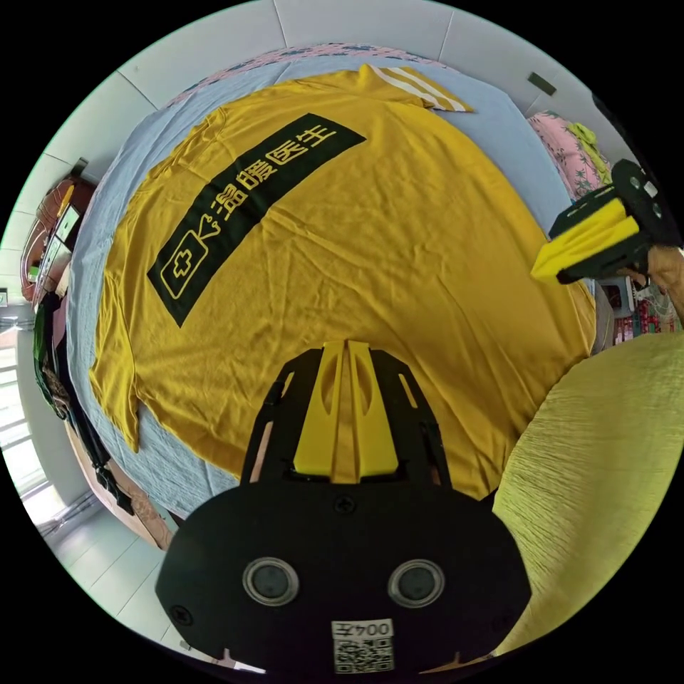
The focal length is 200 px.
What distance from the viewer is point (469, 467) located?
0.779 ft

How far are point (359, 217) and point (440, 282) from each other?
0.128m

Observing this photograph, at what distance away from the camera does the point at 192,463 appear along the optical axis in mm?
259

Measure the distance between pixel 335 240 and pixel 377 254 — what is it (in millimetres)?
53

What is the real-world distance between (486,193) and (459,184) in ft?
0.159

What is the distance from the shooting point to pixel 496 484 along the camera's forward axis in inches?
9.45

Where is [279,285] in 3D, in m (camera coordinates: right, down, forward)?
(-0.077, -0.075, 0.230)

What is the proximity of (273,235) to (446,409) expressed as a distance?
1.030 ft

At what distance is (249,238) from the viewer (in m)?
0.227

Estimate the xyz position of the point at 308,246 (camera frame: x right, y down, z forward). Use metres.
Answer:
(-0.042, -0.122, 0.225)

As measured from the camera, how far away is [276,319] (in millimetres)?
233

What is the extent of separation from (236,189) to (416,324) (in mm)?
318

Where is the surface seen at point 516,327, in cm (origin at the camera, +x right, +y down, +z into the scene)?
(24.4, -2.8, 22.0)

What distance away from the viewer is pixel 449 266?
0.219m

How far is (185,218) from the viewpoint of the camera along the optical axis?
0.225 metres

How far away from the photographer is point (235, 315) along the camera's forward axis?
235 mm

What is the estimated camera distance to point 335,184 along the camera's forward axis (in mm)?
217

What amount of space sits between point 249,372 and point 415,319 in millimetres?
215
